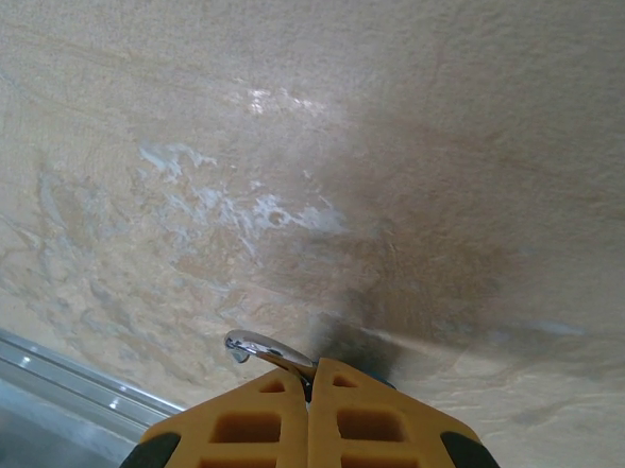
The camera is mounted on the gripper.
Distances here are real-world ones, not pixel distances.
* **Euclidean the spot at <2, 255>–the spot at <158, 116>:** 116 mm.
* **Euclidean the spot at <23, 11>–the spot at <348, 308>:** 90 mm.
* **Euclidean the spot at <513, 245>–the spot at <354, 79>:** 40 mm.
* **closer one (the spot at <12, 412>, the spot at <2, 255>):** The spot at <2, 255>.
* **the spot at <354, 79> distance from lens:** 64 mm.
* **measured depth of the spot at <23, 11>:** 79 mm.
